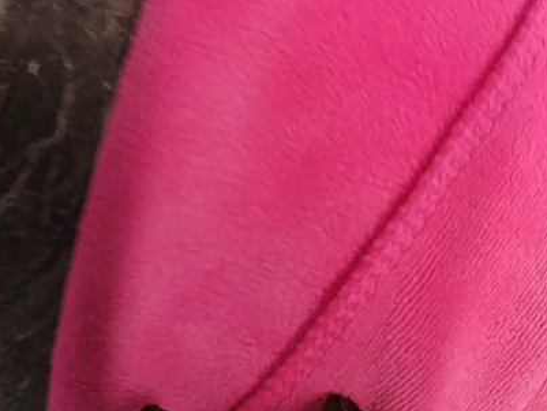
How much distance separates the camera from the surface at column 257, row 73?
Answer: Roughly 0.087 m.
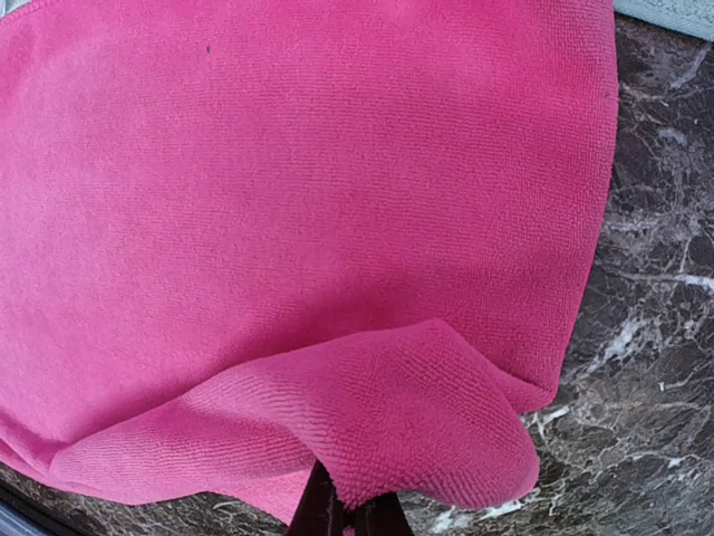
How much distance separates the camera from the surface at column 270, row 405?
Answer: Roughly 0.103 m.
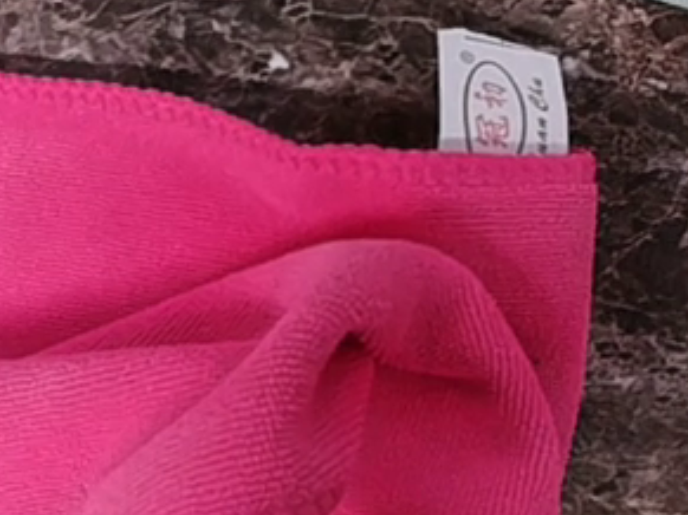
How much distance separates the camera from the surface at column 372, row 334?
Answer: Roughly 0.130 m.
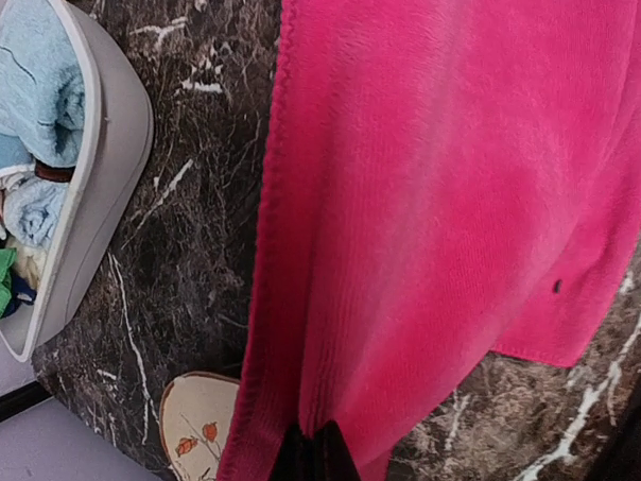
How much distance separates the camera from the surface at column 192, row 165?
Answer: Roughly 0.244 m.
